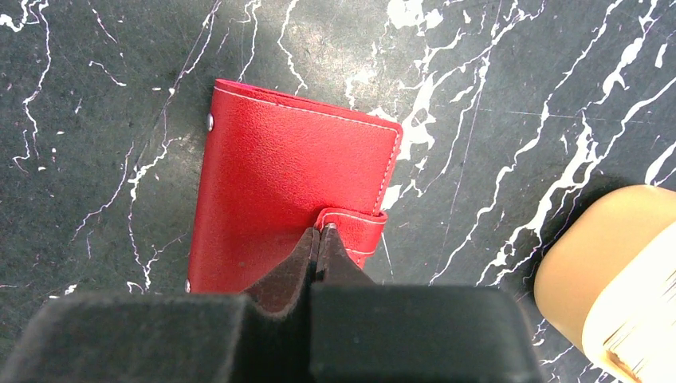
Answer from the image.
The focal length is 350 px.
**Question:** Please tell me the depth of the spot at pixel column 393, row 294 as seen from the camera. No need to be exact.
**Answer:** Around 34 millimetres

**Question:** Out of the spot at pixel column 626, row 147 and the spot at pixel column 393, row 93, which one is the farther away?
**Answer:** The spot at pixel column 626, row 147

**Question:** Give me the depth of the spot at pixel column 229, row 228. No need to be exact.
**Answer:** Around 146 millimetres

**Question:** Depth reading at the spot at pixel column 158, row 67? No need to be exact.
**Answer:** Around 130 millimetres

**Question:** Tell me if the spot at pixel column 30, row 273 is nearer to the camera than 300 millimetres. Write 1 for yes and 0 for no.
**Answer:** 1

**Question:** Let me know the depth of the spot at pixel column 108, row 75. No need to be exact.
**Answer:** Around 128 millimetres

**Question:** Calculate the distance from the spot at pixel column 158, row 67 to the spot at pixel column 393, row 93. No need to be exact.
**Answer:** Around 96 millimetres

